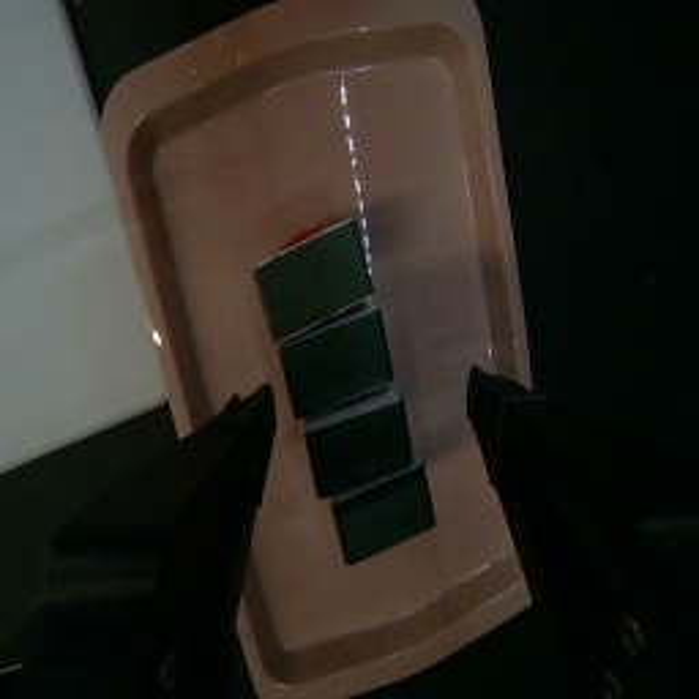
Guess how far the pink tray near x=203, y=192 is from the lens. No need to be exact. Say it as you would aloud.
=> Seventeen centimetres.
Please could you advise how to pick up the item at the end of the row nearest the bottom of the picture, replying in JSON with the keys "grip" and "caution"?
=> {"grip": "Close the jaws gently on its two opposite side faces, then lift straight up.", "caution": "Avoid knocking the neighbouring item, which sits right next to it."}
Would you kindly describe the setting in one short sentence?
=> It is a dimly lit scene with a pinkish, raised-rim tray on a dark surface.
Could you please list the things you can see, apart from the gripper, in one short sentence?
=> I can see four dark green rectangular blocks, a bit of something red behind one of them, a pinkish tray and a white surface at the left.
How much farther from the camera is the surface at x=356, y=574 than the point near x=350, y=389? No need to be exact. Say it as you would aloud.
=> Five centimetres.
